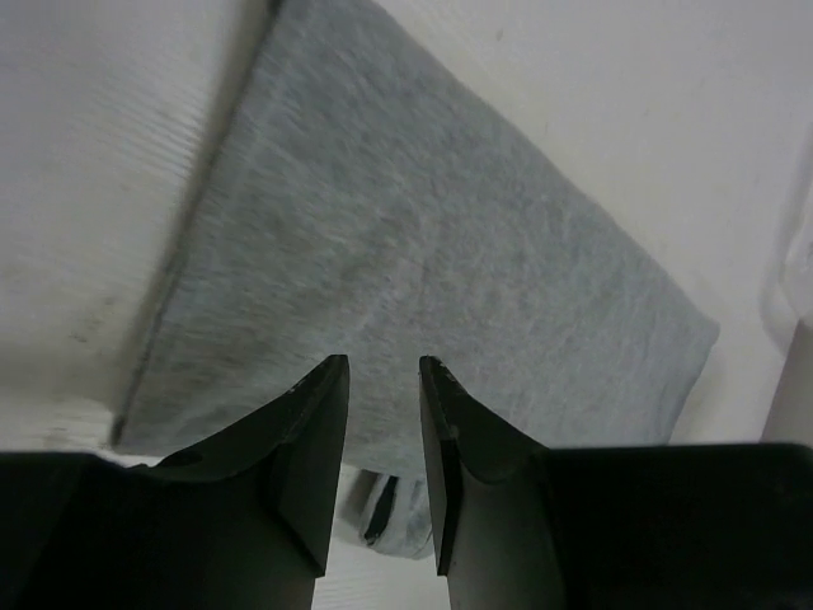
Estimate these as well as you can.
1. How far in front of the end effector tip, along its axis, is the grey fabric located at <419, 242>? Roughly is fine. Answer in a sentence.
Along the gripper's pointing direction, the grey fabric located at <419, 242> lies ahead of the fingertips by 8 cm.
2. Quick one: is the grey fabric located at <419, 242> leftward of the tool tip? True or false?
false
